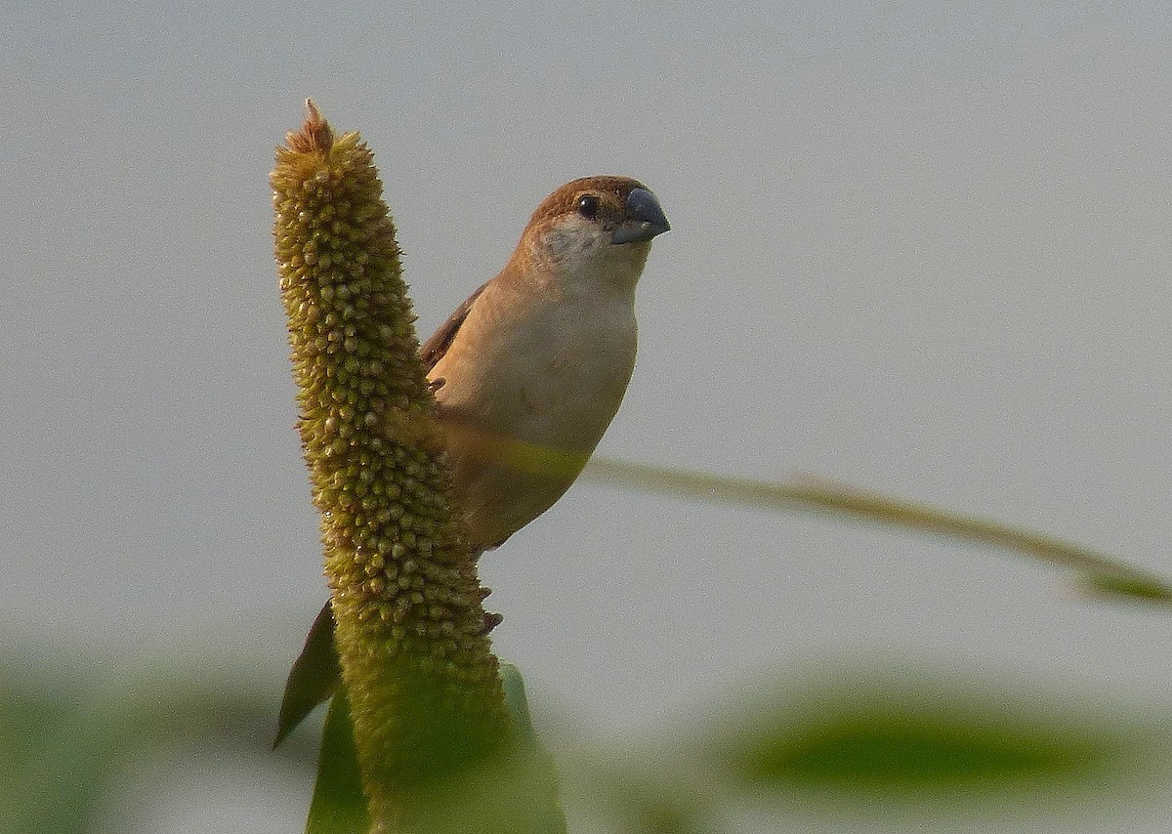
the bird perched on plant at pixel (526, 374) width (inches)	1.2
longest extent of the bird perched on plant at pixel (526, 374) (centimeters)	10.6
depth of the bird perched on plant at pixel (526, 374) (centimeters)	32.7
